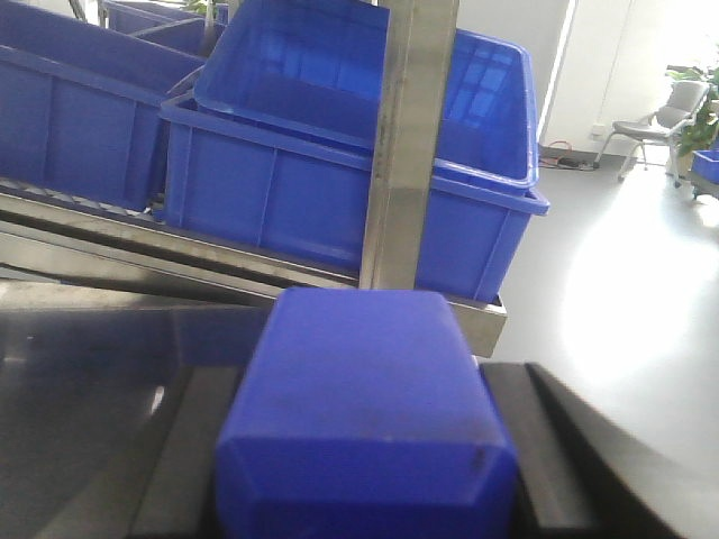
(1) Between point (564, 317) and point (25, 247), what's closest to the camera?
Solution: point (25, 247)
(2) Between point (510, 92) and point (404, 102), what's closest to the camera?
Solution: point (404, 102)
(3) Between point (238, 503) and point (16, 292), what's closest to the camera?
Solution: point (238, 503)
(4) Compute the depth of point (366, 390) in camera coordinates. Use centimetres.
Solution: about 8.4 centimeters
